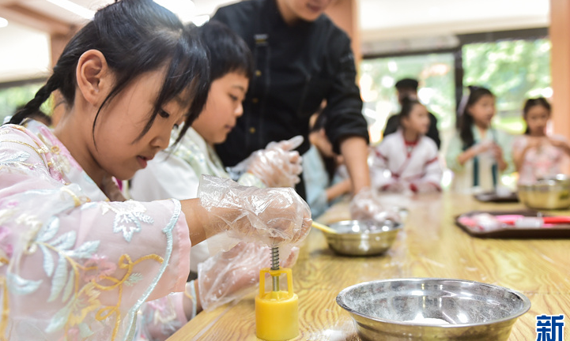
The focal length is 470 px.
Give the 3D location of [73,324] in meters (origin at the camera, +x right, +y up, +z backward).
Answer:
(-0.26, -0.19, -0.58)

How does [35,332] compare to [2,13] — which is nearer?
[35,332]

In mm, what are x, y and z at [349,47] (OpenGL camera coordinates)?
(271, 514, -1939)

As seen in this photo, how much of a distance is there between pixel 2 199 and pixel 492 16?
785 centimetres

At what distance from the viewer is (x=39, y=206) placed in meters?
0.56

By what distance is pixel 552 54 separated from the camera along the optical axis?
6.00 m

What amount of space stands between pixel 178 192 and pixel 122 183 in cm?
15

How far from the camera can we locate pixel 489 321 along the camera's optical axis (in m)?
0.53

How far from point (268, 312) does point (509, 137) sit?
4.28 m

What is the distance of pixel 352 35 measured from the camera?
6085 millimetres

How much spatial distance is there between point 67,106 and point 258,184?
524mm

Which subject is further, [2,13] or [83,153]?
[2,13]

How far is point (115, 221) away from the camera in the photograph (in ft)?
1.94

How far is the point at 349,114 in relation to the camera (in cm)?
191

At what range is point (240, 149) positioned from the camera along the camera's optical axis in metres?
1.82

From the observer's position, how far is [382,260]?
3.86ft

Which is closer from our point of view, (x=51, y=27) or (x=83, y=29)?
(x=83, y=29)

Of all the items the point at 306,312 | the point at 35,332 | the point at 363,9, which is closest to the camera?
the point at 35,332

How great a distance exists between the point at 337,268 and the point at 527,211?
105cm

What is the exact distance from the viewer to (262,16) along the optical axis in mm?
1785

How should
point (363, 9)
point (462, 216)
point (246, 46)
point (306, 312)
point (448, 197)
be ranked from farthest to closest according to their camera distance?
point (363, 9), point (448, 197), point (462, 216), point (246, 46), point (306, 312)

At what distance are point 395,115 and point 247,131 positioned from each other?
2.77 meters

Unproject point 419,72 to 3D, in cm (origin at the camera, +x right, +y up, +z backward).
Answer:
(229, 168, -788)
